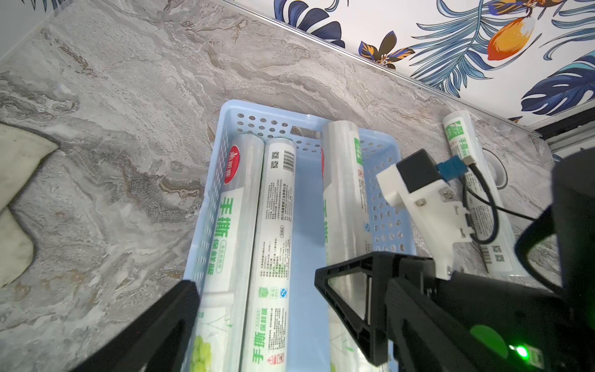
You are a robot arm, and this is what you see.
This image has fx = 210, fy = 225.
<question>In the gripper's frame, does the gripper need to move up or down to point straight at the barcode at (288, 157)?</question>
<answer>Down.</answer>
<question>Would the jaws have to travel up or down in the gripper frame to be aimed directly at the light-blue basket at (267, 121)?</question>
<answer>Up.</answer>
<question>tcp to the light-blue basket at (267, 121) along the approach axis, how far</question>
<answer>21.5 cm.</answer>
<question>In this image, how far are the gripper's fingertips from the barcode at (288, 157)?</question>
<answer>20.6 cm.</answer>
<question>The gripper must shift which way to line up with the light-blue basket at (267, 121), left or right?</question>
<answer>Left.</answer>
